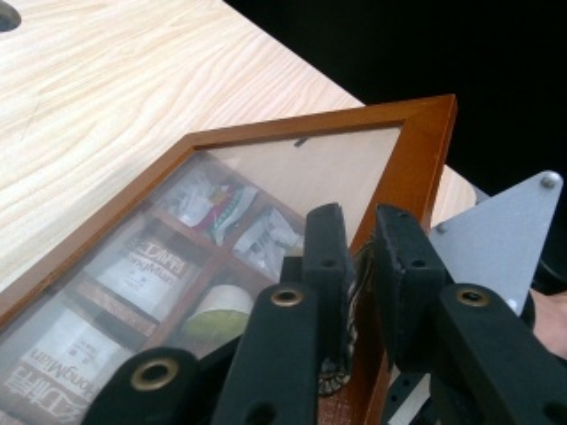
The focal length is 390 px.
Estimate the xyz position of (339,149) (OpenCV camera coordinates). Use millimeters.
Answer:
(32, -36, 219)

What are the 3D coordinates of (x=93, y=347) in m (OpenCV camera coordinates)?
(-0.087, 0.062, 0.185)

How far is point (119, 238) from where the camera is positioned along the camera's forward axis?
24.1 centimetres

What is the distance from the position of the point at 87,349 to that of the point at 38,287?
0.179ft

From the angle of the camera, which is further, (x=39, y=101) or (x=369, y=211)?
(x=39, y=101)

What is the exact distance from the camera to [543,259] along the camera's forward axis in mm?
379

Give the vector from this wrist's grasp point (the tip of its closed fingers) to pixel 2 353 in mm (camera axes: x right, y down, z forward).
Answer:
(-150, 58, 79)

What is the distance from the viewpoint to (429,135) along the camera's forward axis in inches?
7.28

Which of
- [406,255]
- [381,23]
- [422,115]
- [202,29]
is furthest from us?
[381,23]

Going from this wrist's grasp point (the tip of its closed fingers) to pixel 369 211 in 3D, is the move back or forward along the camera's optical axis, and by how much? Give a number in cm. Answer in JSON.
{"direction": "forward", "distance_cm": 5.2}

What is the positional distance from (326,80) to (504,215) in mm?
424

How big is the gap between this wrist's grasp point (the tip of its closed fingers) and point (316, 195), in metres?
0.088

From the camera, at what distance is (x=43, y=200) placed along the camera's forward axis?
0.954 ft

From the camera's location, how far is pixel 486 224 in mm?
144

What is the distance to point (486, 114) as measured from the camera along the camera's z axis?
0.725 meters

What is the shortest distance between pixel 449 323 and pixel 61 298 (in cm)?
20.7

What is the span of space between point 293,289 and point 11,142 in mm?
315

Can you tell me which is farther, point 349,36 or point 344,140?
point 349,36

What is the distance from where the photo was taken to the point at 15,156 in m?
0.301

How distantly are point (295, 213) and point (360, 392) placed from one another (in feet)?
0.381

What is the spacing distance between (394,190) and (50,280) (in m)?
0.188

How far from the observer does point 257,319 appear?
67 mm

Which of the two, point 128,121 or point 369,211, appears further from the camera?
point 128,121

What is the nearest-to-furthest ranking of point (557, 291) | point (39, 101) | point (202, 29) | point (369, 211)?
point (369, 211)
point (39, 101)
point (557, 291)
point (202, 29)

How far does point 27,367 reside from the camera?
0.606 feet

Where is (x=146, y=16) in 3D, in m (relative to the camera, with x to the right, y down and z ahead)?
(-0.152, -0.219, 0.444)

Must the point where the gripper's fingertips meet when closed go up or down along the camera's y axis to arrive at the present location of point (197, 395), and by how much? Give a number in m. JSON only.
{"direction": "down", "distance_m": 0.021}
